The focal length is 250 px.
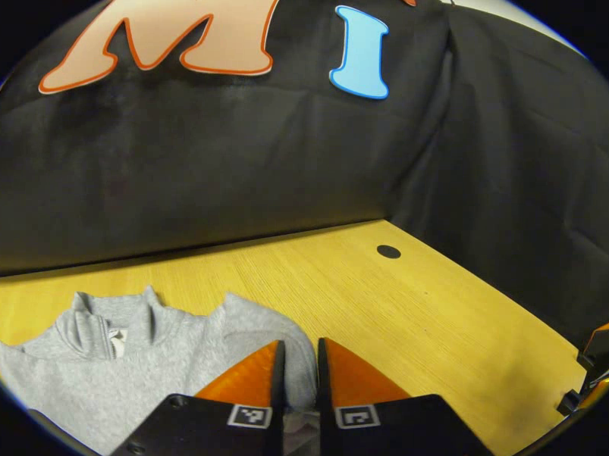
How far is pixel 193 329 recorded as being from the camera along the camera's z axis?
0.211 metres

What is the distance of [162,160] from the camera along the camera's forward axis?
270mm

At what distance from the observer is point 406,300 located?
0.322m

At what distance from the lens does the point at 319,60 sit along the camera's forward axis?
0.992ft

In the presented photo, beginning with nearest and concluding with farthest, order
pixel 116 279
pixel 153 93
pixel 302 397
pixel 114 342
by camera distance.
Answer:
pixel 302 397 < pixel 114 342 < pixel 153 93 < pixel 116 279

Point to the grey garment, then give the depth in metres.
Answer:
(123, 365), 0.154 metres

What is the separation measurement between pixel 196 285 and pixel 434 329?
0.332 m

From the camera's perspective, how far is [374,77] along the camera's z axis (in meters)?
0.357

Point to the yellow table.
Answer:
[411, 320]

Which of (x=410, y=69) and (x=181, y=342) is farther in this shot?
(x=410, y=69)

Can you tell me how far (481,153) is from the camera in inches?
19.18

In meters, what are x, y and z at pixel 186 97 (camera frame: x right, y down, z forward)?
(-0.152, -0.195, 0.245)

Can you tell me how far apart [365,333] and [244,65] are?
0.436 meters

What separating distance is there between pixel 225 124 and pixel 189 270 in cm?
24.0

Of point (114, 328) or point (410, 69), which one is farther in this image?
point (410, 69)

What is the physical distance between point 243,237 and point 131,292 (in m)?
0.210

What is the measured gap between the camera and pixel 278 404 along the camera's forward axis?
0.216 ft

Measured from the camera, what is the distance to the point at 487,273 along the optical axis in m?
0.547

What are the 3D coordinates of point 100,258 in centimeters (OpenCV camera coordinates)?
(-32.1, 4.8, 27.9)
